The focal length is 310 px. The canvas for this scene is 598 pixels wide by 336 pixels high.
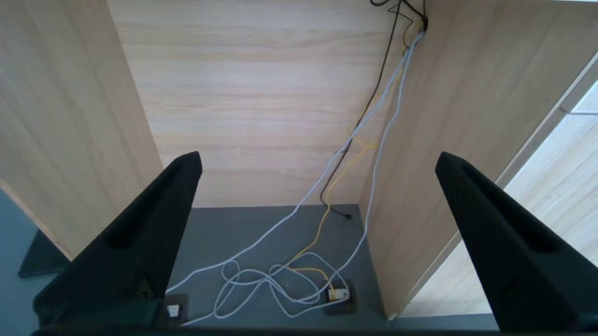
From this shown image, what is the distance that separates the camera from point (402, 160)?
907mm

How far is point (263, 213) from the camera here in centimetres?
124.8

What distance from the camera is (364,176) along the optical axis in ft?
3.941

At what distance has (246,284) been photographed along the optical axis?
107.1cm

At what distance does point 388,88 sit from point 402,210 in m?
0.357

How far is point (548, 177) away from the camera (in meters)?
0.510

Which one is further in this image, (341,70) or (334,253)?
(334,253)

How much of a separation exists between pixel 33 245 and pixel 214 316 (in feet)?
2.178

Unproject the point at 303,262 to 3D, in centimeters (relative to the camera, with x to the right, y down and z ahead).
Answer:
(1.6, 31.3, 112.9)

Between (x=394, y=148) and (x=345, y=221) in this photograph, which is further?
(x=345, y=221)

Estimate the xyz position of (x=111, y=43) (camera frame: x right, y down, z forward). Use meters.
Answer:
(-0.441, -0.311, 0.745)

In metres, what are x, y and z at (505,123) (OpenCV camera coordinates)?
(0.350, -0.088, 0.539)

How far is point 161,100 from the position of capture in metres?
0.908

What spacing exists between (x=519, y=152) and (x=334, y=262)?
75.6 cm

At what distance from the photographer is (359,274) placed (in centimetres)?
111.7

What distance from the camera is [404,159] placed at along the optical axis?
2.954 ft

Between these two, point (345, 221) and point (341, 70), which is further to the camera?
point (345, 221)

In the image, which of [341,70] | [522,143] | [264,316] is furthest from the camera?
[264,316]

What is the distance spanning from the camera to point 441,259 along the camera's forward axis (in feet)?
2.385

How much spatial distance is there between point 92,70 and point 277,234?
0.773 m

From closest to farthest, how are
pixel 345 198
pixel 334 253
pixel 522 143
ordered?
pixel 522 143 < pixel 334 253 < pixel 345 198

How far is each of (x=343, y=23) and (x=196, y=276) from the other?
2.963 feet

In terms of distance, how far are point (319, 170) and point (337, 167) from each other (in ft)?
0.225
